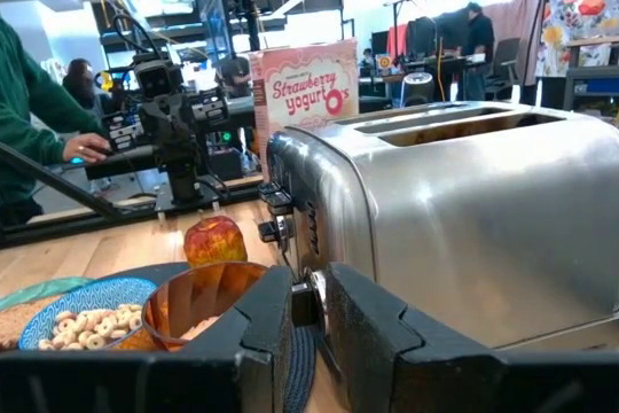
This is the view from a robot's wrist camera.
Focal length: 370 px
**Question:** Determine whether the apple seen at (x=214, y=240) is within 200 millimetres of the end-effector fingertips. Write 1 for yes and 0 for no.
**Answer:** 0

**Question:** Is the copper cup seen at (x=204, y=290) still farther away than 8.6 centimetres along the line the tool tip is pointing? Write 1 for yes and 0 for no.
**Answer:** 1

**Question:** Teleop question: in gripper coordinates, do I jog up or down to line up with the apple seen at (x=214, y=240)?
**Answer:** Down.

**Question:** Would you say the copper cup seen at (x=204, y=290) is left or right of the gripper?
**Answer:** Left.

